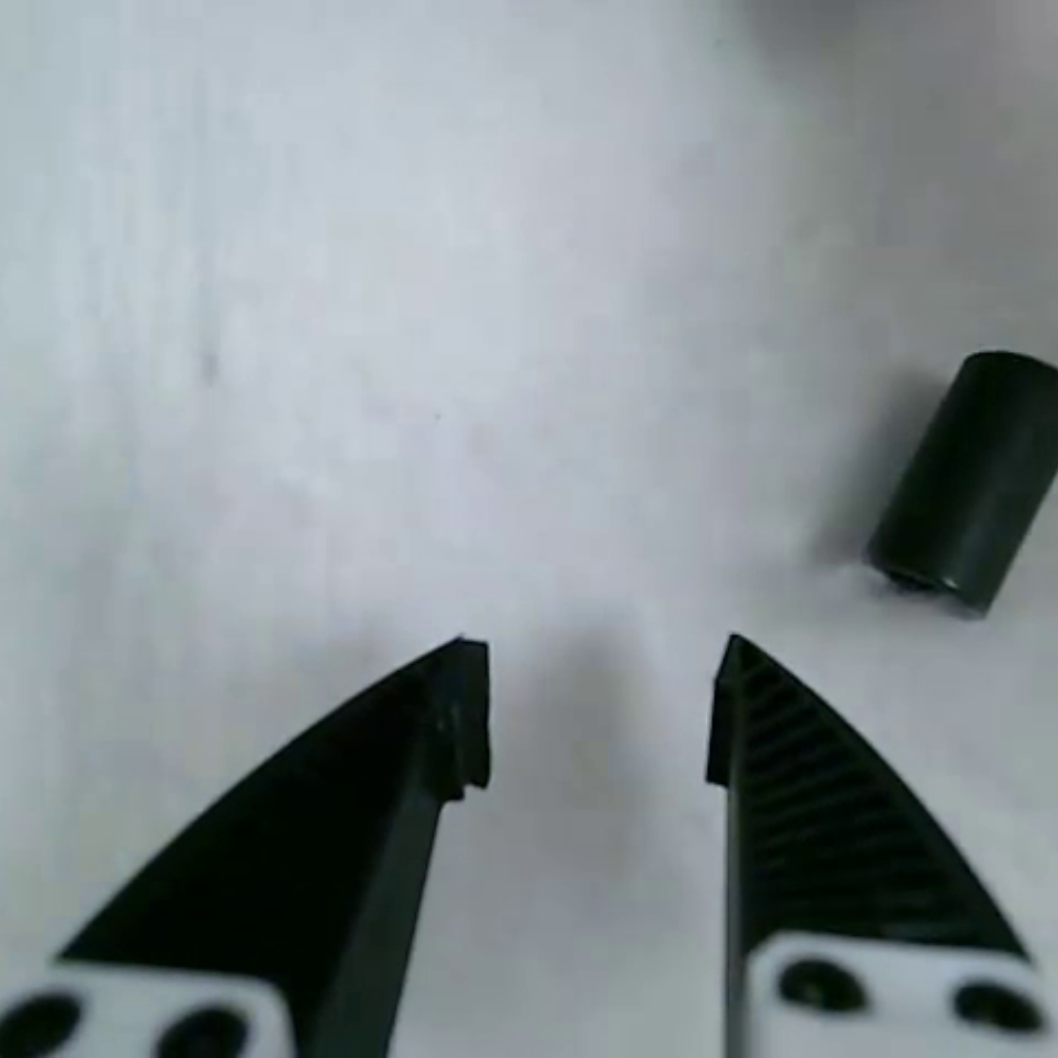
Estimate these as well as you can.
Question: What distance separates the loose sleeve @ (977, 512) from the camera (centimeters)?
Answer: 13.3

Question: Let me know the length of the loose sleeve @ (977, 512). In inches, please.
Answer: 1.4

